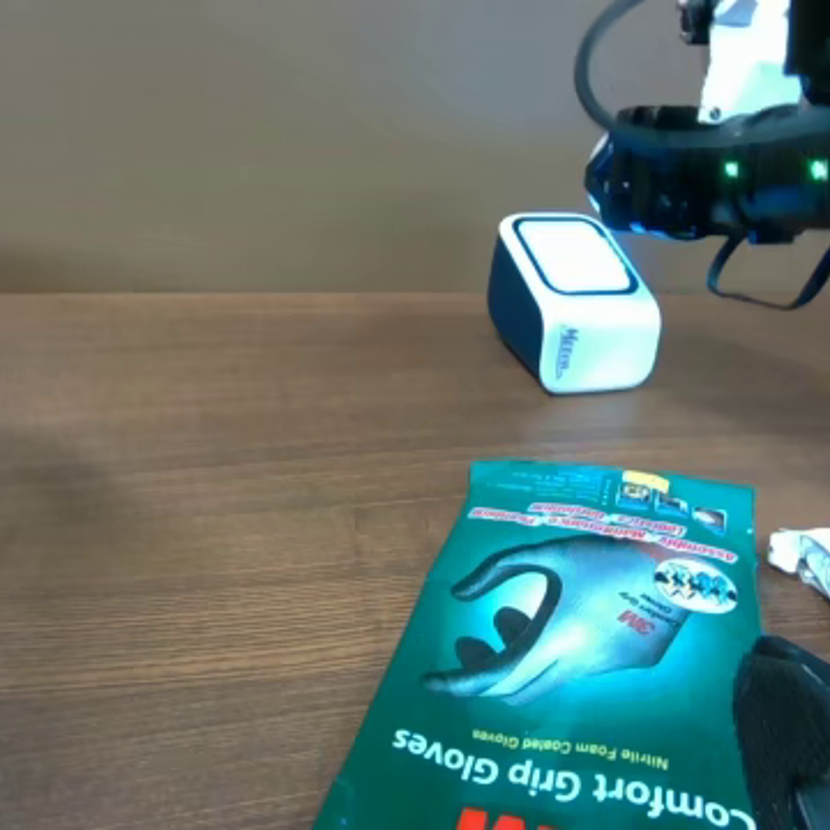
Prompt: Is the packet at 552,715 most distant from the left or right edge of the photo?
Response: left

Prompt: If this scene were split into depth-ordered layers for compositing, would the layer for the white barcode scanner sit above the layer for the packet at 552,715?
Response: no

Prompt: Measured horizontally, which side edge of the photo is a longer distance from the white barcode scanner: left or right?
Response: left

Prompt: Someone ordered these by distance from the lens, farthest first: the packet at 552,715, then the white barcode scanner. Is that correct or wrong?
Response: wrong

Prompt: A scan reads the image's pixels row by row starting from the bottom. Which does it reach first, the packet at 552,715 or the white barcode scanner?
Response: the packet

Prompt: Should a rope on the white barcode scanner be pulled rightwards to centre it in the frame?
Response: no

